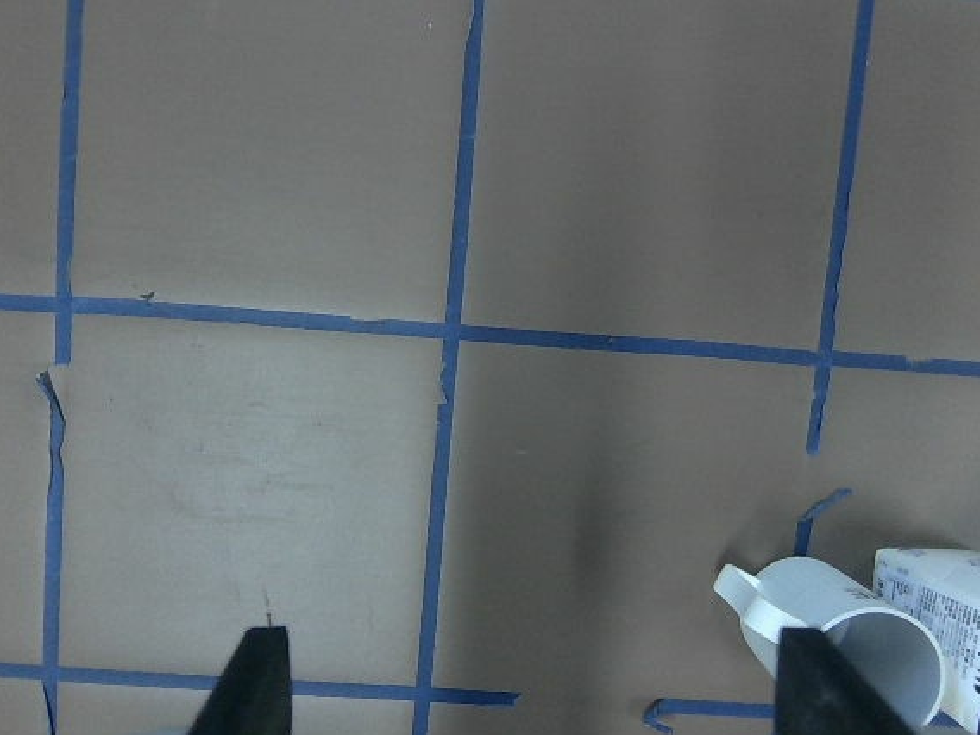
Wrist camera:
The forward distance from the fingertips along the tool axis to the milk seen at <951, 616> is 285 mm.
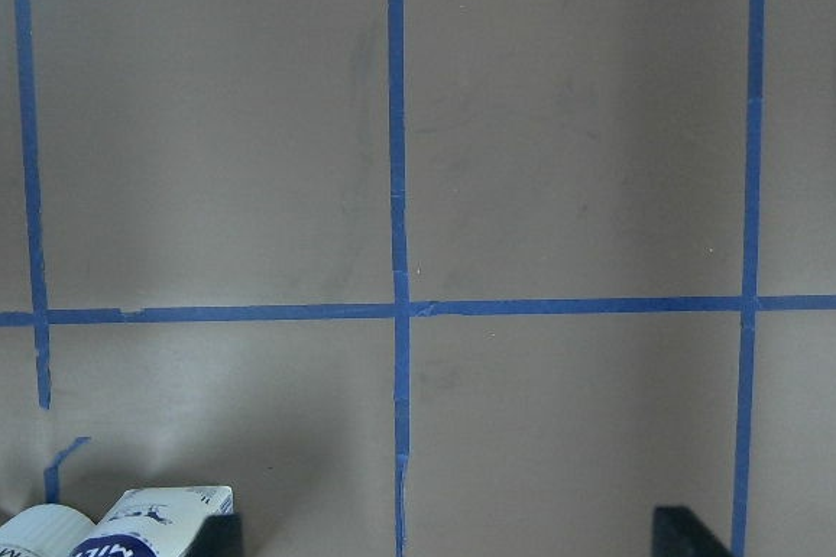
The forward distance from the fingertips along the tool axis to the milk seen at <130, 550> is 204 mm.
